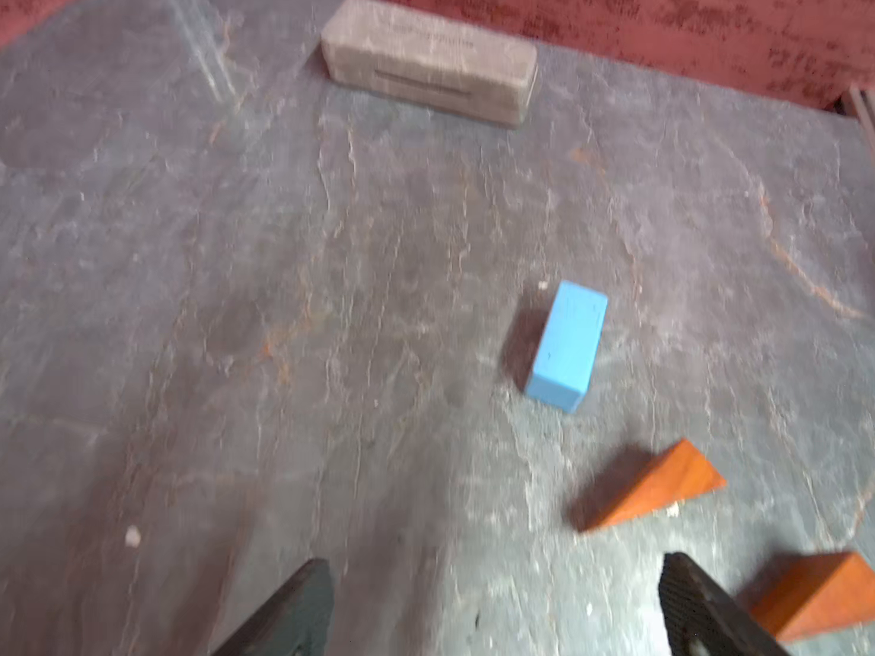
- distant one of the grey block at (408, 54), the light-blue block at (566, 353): the grey block
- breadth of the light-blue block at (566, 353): 3 cm
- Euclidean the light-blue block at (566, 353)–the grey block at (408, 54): 25 cm
